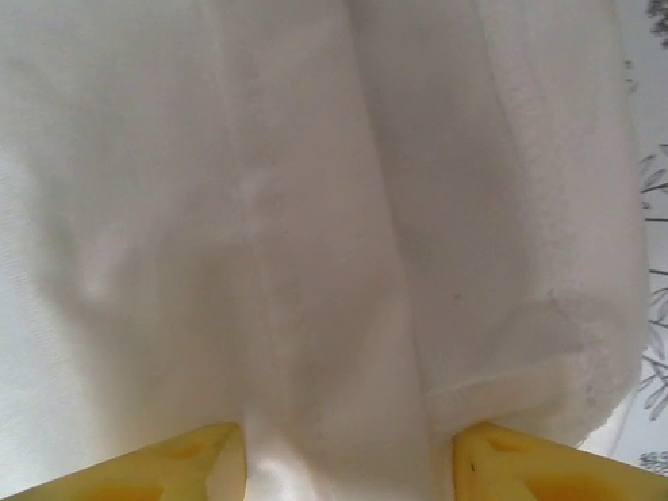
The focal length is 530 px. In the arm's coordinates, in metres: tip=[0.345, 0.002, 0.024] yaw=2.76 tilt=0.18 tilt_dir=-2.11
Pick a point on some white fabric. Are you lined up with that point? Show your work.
White fabric: pixel (290, 178)
Going straight down, the gripper lands at: (344, 446)
Gap right in the image ≈ -0.008 m
Gap up in the image ≈ 0.046 m
Image right, in the arm's axes = (cos(yaw), sin(yaw)) = (cos(2.76), sin(2.76)) = (-0.928, 0.372)
Image up, in the arm's axes = (-sin(yaw), cos(yaw)) = (-0.372, -0.928)
Move = gap right · image right + gap up · image up = -0.008 · (-0.928, 0.372) + 0.046 · (-0.372, -0.928) = (-0.010, -0.046) m
Goal = tip + move = (0.345, 0.002) + (-0.010, -0.046) = (0.335, -0.044) m
Distance to move = √((-0.010)² + (-0.046)²) = 0.047 m
Lined up (within 0.02 m)? 0.047 ≥ 0.02, so no
